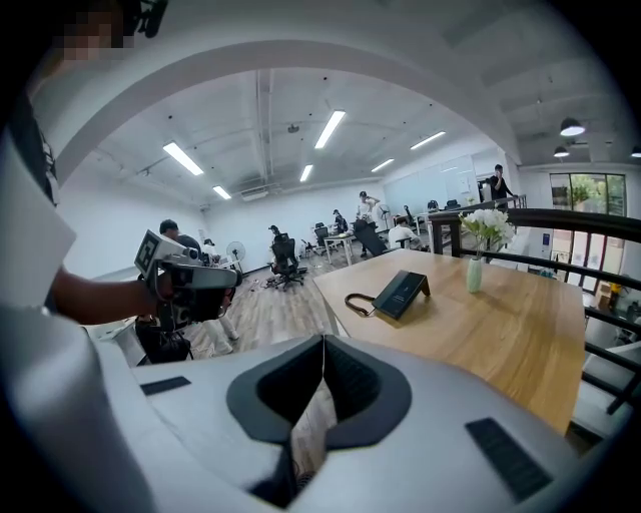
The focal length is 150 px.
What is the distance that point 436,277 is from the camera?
2.019 ft

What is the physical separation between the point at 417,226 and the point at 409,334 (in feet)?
18.14

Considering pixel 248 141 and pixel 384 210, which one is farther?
pixel 384 210

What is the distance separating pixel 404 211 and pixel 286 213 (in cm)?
453.7

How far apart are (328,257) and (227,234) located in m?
3.69

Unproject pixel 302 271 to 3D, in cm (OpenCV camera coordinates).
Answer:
(-52.4, 27.5, 388.4)

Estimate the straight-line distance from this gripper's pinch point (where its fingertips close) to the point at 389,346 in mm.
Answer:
358

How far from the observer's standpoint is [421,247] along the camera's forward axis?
2462mm

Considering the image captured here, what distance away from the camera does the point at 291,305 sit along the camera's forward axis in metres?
2.43

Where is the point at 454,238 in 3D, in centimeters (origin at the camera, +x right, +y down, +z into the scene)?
(82.1, -13.5, 77.2)

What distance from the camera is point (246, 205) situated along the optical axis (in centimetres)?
500.2

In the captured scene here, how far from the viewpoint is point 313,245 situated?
5582mm

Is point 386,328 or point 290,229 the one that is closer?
point 386,328

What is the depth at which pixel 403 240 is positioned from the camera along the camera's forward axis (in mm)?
2067

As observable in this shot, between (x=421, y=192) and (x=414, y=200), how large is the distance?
41.0 centimetres

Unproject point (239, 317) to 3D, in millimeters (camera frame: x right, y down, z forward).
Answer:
(-1449, 986, 2353)

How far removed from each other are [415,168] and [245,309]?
6693 millimetres

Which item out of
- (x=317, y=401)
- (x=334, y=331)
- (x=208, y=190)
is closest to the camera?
(x=317, y=401)

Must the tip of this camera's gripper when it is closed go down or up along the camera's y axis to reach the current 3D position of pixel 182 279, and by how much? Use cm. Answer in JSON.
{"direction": "up", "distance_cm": 2.8}

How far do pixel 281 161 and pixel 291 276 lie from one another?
341.3 cm

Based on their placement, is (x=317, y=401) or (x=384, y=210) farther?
(x=384, y=210)

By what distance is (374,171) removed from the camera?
5.62 m

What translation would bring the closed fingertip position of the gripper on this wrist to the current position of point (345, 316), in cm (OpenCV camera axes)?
(8.9, 15.6, 44.1)

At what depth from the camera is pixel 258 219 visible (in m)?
5.12

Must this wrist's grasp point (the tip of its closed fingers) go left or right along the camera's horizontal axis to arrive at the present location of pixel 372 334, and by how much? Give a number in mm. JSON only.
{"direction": "right", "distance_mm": 155}

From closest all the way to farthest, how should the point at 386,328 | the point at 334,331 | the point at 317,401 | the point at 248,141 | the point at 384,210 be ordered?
1. the point at 386,328
2. the point at 317,401
3. the point at 334,331
4. the point at 248,141
5. the point at 384,210

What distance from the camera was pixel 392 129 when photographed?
10.605 feet
